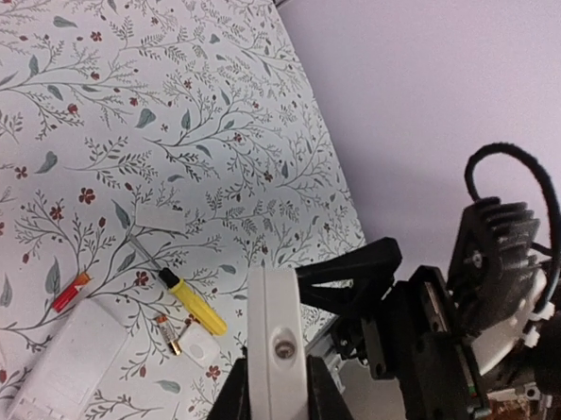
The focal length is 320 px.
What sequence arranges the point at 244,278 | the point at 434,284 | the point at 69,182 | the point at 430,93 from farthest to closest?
1. the point at 430,93
2. the point at 244,278
3. the point at 69,182
4. the point at 434,284

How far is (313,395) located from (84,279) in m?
0.24

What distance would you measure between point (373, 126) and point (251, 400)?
702 mm

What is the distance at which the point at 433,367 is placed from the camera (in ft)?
0.44

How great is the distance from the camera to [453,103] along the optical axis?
58.2cm

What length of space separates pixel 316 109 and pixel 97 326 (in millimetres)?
610

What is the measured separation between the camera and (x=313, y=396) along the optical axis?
69 mm

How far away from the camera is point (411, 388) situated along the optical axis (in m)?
0.15

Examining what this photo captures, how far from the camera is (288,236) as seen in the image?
48.7 cm

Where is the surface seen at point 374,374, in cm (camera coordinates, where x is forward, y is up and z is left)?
(18.5, -10.7, -6.1)

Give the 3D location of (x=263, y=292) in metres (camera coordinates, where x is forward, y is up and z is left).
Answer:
(0.090, -0.023, 0.005)

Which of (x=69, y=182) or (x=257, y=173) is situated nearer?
(x=69, y=182)

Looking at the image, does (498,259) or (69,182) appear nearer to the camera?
(498,259)

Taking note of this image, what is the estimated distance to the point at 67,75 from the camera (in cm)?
26.8

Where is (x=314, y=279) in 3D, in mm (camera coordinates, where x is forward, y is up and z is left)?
(186, -41, -20)

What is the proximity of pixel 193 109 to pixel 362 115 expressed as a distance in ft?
1.43

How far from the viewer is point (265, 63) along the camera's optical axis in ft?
1.89

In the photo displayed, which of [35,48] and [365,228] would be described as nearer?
[35,48]

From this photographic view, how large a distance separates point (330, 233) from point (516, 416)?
4233 millimetres

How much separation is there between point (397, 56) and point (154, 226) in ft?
2.01

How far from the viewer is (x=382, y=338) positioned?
191 mm

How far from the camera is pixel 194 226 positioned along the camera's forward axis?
35.9 cm

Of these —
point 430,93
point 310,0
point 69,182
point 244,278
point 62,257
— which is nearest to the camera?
point 62,257
